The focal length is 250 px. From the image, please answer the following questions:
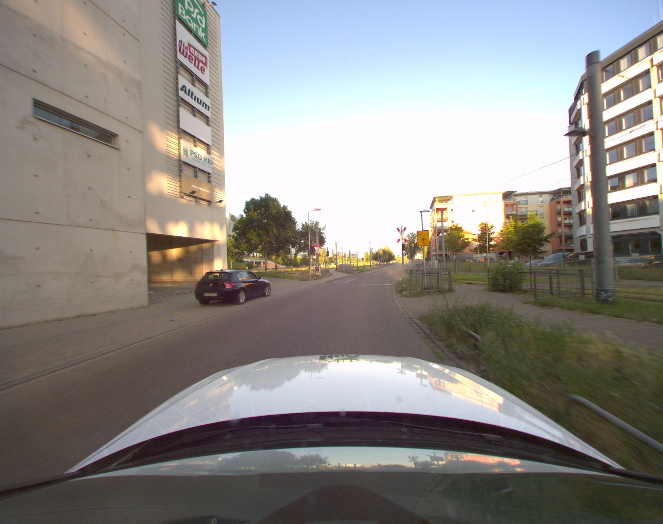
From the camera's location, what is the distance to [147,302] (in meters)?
9.75

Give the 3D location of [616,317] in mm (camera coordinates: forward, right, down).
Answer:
(5534, 6257, 1252)

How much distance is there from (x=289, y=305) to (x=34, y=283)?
7.27 m

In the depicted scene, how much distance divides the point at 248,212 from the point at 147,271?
943 inches

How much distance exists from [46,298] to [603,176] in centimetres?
1555

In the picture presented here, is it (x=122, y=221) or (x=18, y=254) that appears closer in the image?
(x=18, y=254)

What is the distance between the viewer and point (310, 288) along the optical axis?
17.9m

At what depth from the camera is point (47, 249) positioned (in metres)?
7.15

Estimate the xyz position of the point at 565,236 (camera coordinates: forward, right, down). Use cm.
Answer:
(5801, 5372, -554)

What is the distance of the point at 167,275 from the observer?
69.4ft

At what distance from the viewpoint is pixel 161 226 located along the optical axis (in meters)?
16.9

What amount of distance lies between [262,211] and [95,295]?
2455 cm

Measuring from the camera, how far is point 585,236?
32.0 m

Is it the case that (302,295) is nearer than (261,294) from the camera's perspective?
No

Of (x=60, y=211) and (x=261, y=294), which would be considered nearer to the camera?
(x=60, y=211)

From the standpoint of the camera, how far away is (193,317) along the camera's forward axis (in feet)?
26.1

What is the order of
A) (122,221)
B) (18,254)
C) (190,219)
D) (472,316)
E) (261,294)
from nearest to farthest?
1. (472,316)
2. (18,254)
3. (122,221)
4. (261,294)
5. (190,219)

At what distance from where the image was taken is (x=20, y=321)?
21.7ft

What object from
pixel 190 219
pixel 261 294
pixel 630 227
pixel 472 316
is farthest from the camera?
pixel 630 227

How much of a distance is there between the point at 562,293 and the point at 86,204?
1711 cm

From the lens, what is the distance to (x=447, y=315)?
4933 mm

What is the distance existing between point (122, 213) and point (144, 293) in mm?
3043

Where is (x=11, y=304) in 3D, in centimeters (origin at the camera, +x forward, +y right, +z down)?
(648, -849, 114)
